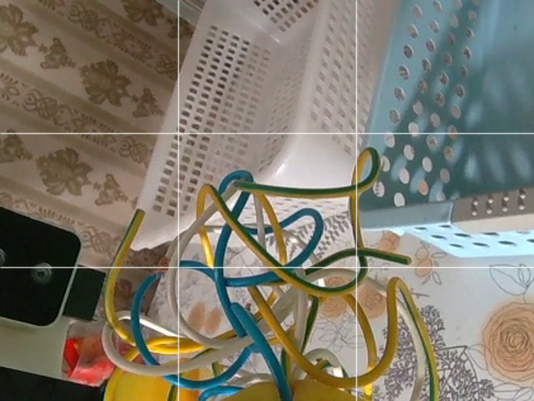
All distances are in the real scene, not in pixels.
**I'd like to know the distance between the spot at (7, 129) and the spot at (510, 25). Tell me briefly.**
approx 59.2cm

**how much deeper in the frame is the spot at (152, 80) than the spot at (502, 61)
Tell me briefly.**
The spot at (152, 80) is farther by 43.7cm.

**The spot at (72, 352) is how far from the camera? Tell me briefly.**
54.4cm from the camera.

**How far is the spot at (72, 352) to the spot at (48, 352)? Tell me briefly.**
Somewhere around 38.9cm.

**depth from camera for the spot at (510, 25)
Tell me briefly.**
I'd estimate 32.4cm.

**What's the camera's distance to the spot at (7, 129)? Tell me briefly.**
Approximately 64.7cm.

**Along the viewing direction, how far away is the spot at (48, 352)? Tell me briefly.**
Somewhere near 19.3cm.

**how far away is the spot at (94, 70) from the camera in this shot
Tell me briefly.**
Around 71.0cm.

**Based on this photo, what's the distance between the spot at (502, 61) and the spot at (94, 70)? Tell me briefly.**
Best guess: 56.5cm.

